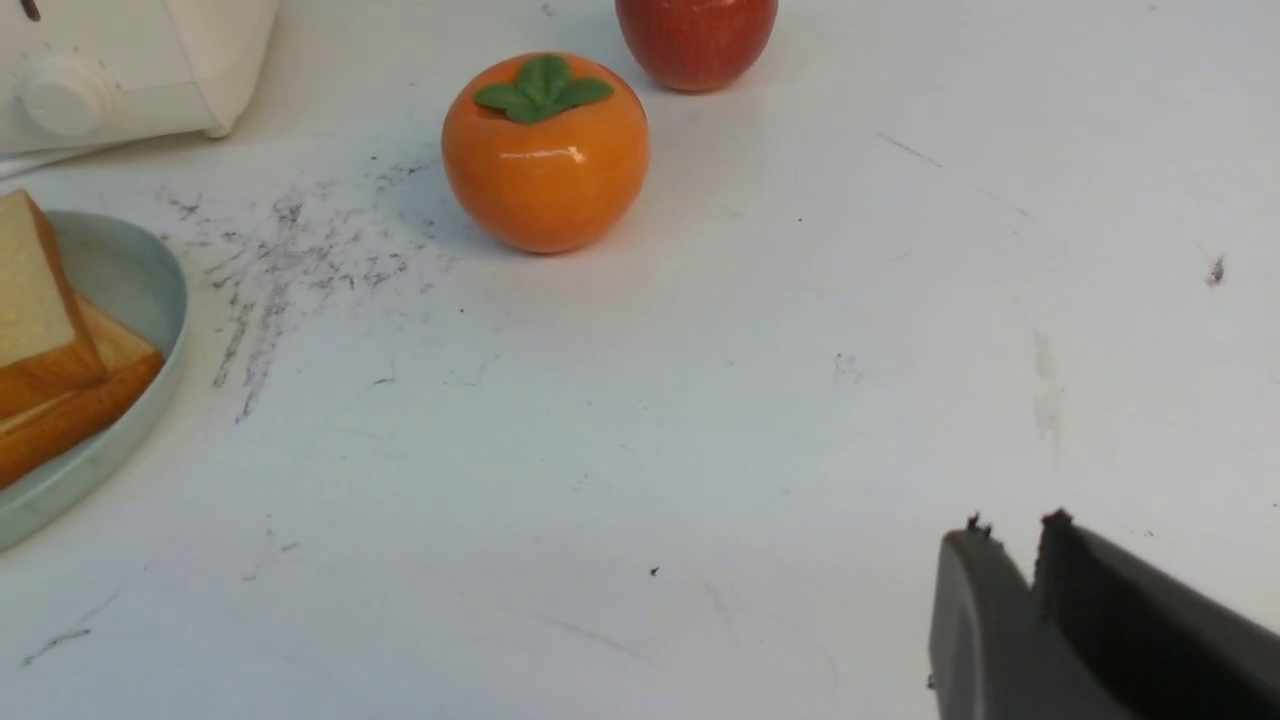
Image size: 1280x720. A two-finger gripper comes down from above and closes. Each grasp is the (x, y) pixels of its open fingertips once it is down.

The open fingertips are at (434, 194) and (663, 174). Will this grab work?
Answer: Yes

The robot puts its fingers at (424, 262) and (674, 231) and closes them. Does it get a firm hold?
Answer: No

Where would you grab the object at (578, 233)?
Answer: [[435, 176], [659, 151]]

